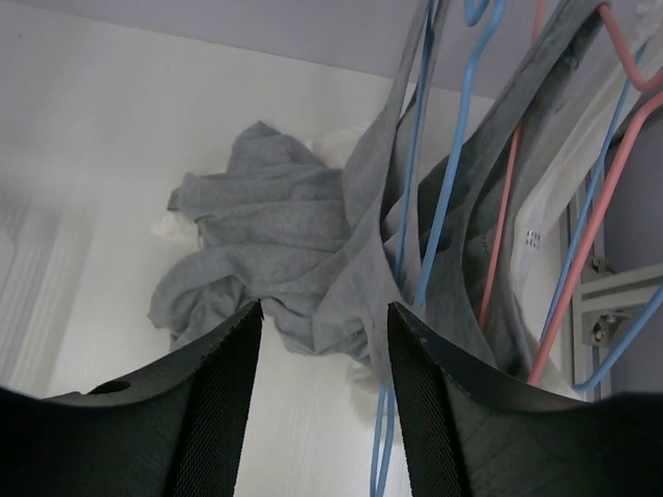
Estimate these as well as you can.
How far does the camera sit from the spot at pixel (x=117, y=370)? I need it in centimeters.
50.4 cm
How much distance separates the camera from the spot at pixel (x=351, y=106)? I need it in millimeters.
621 mm
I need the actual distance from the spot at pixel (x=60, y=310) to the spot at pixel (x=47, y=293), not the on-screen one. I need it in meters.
0.030 m
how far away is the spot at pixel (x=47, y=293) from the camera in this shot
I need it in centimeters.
52.2 cm
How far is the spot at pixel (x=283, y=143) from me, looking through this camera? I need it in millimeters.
569 mm
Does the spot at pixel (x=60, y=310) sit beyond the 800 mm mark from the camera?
no
